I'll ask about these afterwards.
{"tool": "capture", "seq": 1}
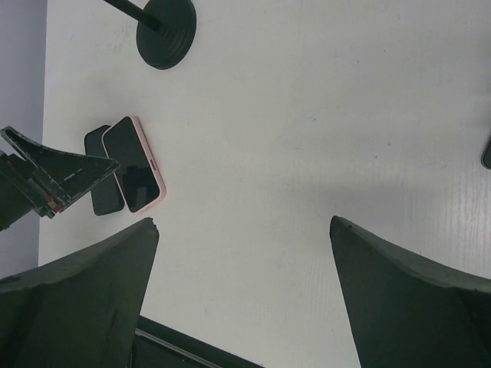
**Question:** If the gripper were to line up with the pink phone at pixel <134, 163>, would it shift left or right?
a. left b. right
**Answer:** a.

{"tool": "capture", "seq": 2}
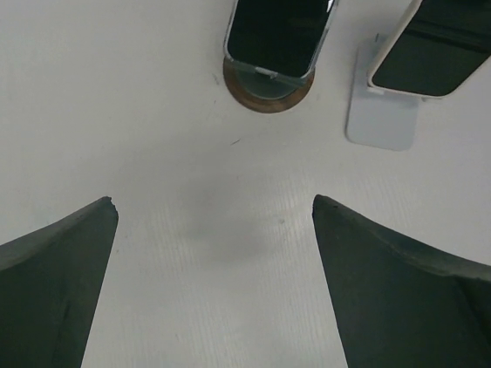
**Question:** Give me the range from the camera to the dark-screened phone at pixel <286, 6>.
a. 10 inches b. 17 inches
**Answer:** a.

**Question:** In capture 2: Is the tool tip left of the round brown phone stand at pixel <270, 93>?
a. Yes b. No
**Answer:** a.

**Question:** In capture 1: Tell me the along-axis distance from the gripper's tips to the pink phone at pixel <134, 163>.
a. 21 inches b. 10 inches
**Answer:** b.

